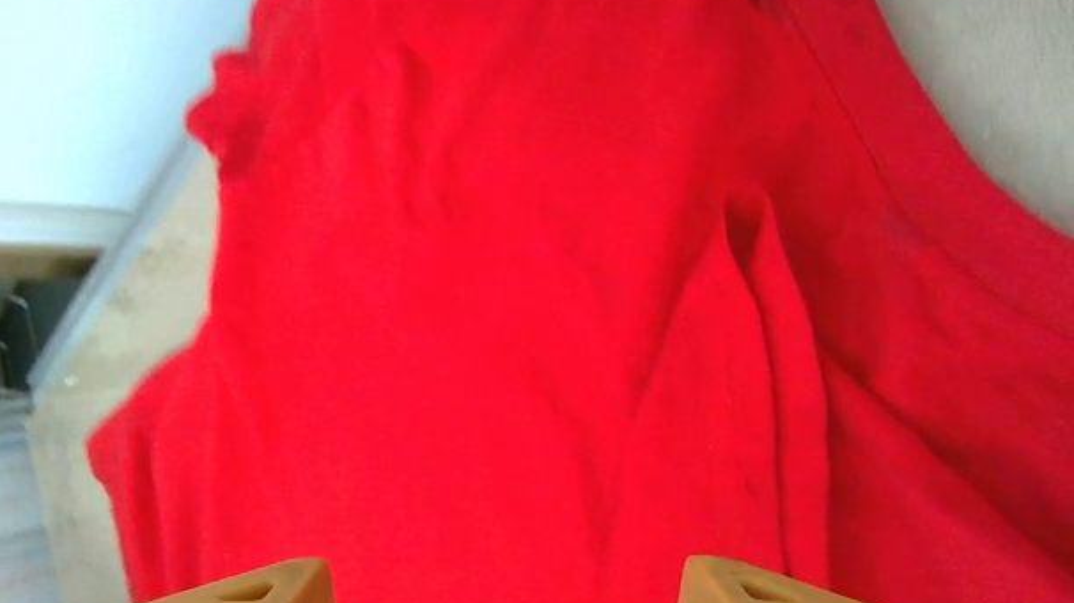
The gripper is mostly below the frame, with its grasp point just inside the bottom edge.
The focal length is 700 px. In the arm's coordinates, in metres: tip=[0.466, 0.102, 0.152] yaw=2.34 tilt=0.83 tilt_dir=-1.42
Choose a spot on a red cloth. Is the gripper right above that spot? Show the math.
Red cloth: at (619, 272)
Going straight down, the gripper lands at: (823, 452)
Gap right in the image ≈ -0.065 m
Gap up in the image ≈ 0.051 m
Image right, in the arm's axes = (cos(yaw), sin(yaw)) = (cos(2.34), sin(2.34)) = (-0.696, 0.718)
Image up, in the arm's axes = (-sin(yaw), cos(yaw)) = (-0.718, -0.696)
Move = gap right * image right + gap up * image up = -0.065 * (-0.696, 0.718) + 0.051 * (-0.718, -0.696) = (0.009, -0.082) m
Target = tip + move = (0.466, 0.102) + (0.009, -0.082) = (0.475, 0.020) m
Length of the move = sqrt(0.009^2 + (-0.082)^2) = 0.082 m
Lined up (within 0.02 m)? 0.082 >= 0.02, so no
